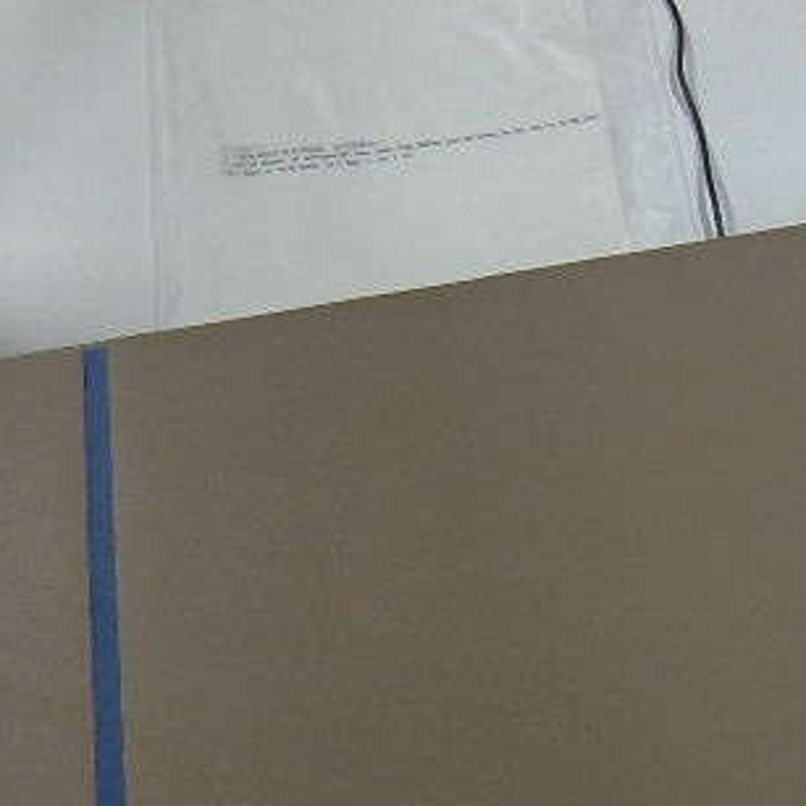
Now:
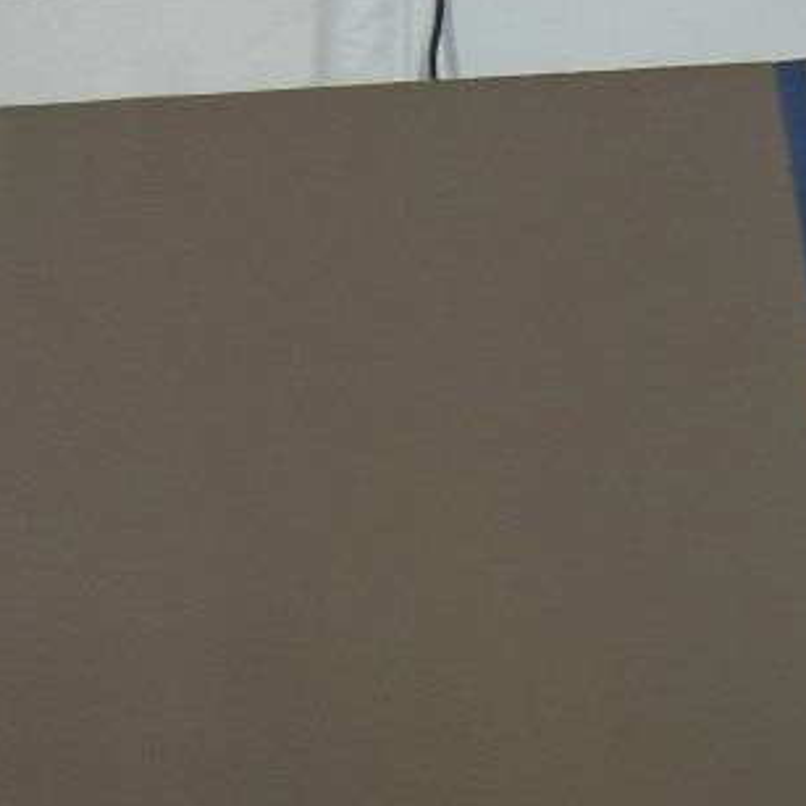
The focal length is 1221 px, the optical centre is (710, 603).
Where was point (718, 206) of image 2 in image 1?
out of view
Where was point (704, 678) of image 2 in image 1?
out of view
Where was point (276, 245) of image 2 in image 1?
[723, 357]
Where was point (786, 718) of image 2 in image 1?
out of view
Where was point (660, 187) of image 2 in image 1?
out of view
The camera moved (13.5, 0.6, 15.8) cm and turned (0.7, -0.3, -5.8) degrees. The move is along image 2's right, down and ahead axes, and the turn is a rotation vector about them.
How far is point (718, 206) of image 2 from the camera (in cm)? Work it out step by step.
In image 1: out of view, so can't triangulate
Depth by eye ≈ 34.4 cm
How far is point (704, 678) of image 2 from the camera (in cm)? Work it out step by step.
In image 1: out of view, so can't triangulate
Depth by eye ≈ 29.2 cm
